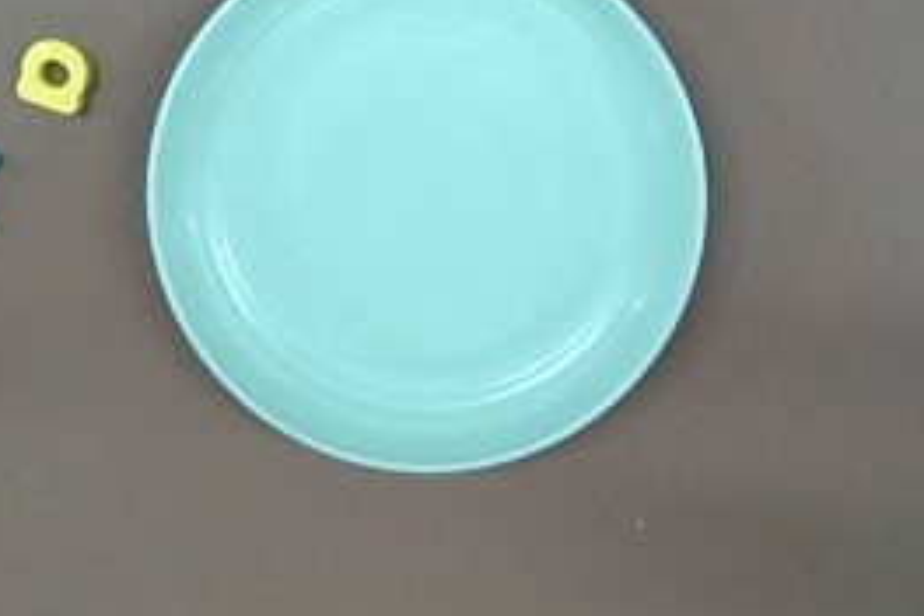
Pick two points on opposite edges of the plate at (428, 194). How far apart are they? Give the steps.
Actual size: about 19.7 cm
Opposite edges: (148, 196), (705, 196)
Apparent size = 705 - 148 = 557 px
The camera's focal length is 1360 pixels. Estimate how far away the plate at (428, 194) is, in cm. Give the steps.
Depth = focal length * actual size / apparent size = 1360 * 19.7 / 557 = 48.1 cm
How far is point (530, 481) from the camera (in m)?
0.524
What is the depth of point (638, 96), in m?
0.479
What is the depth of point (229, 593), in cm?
54.1
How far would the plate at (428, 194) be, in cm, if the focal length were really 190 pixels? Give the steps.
Depth = focal length * actual size / apparent size = 190 * 19.7 / 557 = 6.7 cm
